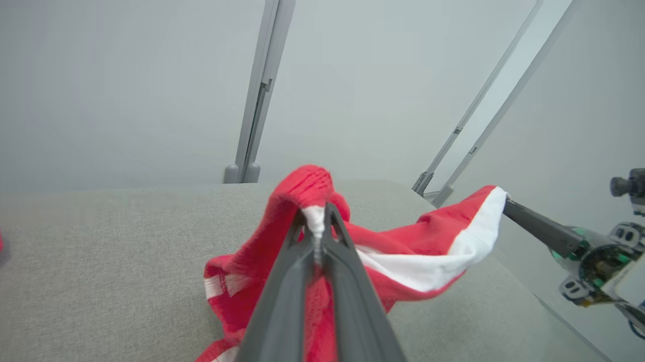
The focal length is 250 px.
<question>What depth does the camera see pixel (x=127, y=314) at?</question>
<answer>~221 mm</answer>
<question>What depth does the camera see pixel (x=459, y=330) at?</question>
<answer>~347 mm</answer>
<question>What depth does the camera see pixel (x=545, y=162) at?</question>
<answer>~904 mm</answer>
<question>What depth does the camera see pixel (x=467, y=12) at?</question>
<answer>~831 mm</answer>
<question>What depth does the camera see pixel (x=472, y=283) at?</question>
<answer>~449 mm</answer>
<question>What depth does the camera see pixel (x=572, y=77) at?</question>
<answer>~841 mm</answer>
